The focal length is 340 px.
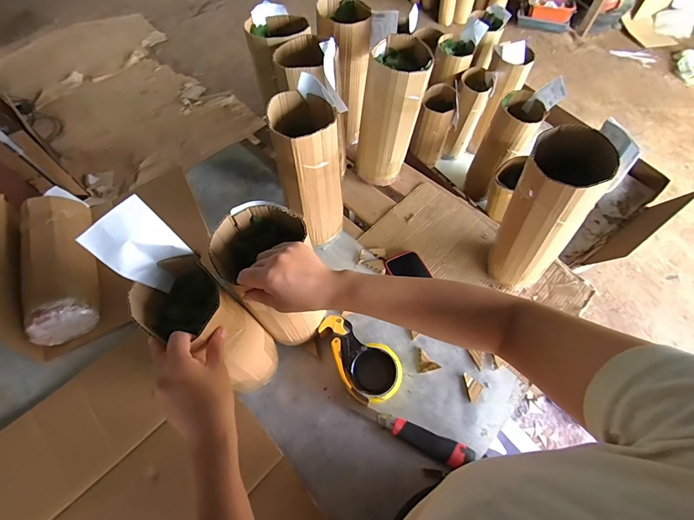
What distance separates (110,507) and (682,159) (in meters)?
2.594

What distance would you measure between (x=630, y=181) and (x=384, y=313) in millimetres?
1379

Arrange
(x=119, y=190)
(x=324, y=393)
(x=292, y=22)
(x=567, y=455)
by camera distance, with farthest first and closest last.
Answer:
(x=119, y=190), (x=292, y=22), (x=324, y=393), (x=567, y=455)

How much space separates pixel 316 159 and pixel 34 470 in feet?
2.302

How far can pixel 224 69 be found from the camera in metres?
2.229

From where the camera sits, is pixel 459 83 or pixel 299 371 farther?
pixel 459 83

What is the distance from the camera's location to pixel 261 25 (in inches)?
27.59

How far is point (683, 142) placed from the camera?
1755 millimetres

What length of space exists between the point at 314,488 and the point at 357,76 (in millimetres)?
823

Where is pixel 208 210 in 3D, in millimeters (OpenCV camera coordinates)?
(-343, -123, 833)

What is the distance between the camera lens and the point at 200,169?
91.3 cm

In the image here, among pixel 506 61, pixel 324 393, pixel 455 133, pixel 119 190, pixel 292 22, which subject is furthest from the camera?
pixel 119 190

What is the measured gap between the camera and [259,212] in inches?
17.35

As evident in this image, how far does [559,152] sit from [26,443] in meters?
1.001

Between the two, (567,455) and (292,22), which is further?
(292,22)

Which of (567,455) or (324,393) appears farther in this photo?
(324,393)

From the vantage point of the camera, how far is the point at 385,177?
0.824m

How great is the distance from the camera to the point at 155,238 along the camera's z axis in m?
0.385

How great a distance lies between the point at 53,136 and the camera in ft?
6.835

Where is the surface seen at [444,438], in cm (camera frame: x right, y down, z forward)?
(16.2, 29.7, 56.0)

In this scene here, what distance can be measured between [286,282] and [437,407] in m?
0.407

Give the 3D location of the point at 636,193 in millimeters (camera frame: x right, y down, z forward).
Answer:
(1055, -243, 1231)

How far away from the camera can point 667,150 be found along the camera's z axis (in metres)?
1.787
